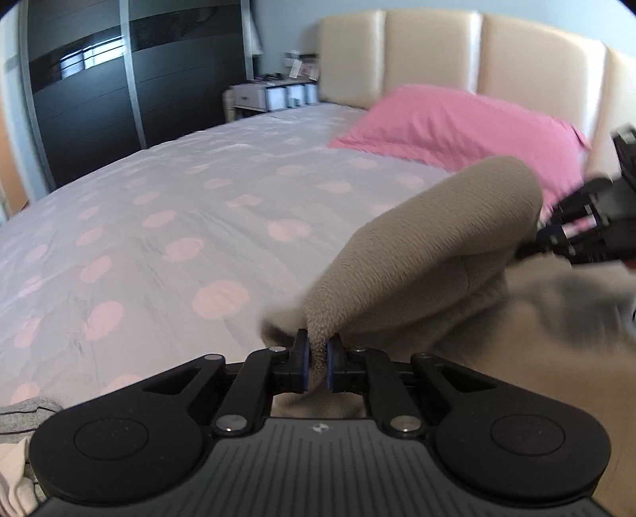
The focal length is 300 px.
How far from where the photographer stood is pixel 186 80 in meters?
1.665

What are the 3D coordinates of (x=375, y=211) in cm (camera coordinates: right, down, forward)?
(10.2, -10.4, 53.5)

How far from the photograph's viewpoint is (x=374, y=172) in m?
0.677

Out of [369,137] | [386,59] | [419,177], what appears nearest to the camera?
[419,177]

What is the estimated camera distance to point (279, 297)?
0.374 metres

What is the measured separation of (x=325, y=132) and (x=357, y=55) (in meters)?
0.615

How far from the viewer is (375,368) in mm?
90

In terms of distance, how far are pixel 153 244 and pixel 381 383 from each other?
20.24 inches

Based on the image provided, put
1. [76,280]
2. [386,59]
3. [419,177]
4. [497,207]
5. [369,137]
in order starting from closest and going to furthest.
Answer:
[497,207] → [76,280] → [419,177] → [369,137] → [386,59]

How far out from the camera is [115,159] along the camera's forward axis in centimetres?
162.7

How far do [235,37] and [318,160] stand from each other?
1843mm

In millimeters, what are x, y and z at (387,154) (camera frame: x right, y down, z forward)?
(192, -323, 786)

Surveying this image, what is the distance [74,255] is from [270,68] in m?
2.062

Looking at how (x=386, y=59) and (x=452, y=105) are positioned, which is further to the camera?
(x=386, y=59)

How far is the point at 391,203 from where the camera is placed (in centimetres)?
56.2

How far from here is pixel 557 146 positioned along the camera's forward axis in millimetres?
534

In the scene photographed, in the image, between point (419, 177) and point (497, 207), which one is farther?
point (419, 177)

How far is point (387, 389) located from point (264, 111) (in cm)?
166.9

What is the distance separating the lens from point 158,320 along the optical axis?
1.123 ft

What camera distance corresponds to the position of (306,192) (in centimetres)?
59.9

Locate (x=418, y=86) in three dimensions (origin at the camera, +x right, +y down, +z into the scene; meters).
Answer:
(0.325, -0.598, 0.808)

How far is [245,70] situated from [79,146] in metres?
1.357

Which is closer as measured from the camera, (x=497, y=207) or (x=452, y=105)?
(x=497, y=207)
